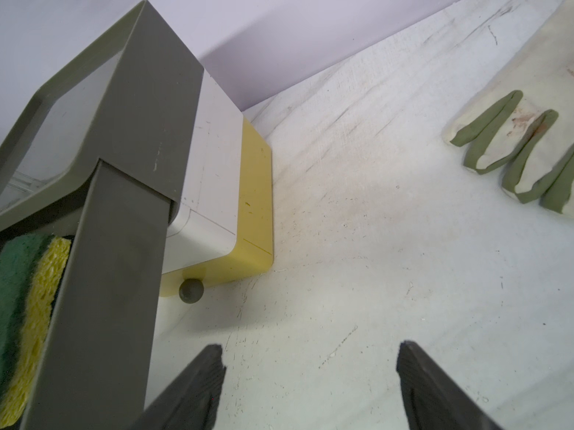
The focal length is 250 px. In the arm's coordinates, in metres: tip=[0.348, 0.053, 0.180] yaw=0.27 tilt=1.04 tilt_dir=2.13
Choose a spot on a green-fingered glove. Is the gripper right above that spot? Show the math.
Green-fingered glove: at (568, 112)
Where the gripper would land: (387, 362)
Error right in the image ~ 0.198 m
Error up in the image ~ 0.193 m
Image right, in the arm's axes = (cos(yaw), sin(yaw)) = (cos(0.27), sin(0.27)) = (0.964, 0.267)
Image up, in the arm's axes = (-sin(yaw), cos(yaw)) = (-0.267, 0.964)
Move = error right * image right + error up * image up = 0.198 * (0.964, 0.267) + 0.193 * (-0.267, 0.964) = (0.139, 0.239) m
Target = tip + move = (0.348, 0.053) + (0.139, 0.239) = (0.487, 0.292) m
Distance to move = sqrt(0.139**2 + 0.239**2) = 0.276 m
Lined up (within 0.02 m)? 0.276 >= 0.02, so no
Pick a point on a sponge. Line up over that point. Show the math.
Sponge: at (23, 307)
Where the gripper would land: (387, 362)
Error right in the image ~ -0.206 m
Error up in the image ~ 0.028 m
Image right, in the arm's axes = (cos(yaw), sin(yaw)) = (cos(0.27), sin(0.27)) = (0.964, 0.267)
Image up, in the arm's axes = (-sin(yaw), cos(yaw)) = (-0.267, 0.964)
Move = error right * image right + error up * image up = -0.206 * (0.964, 0.267) + 0.028 * (-0.267, 0.964) = (-0.206, -0.028) m
Target = tip + move = (0.348, 0.053) + (-0.206, -0.028) = (0.142, 0.025) m
Distance to move = sqrt((-0.206)**2 + (-0.028)**2) = 0.208 m
Lined up to begin with (within 0.02 m)? 0.208 >= 0.02, so no
